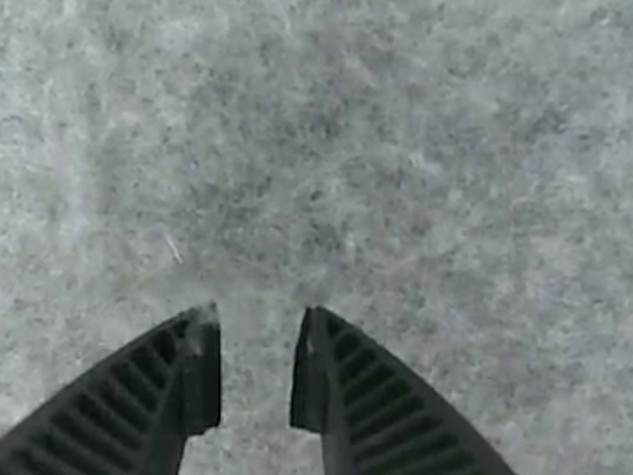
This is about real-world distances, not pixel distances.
As the crow flies, the point at 258,193 to the point at 406,424 is 0.051 metres.
distance from the point at 598,95 to the point at 269,283 is roughly 0.064 metres
The depth of the point at 406,424 is 0.105 metres.
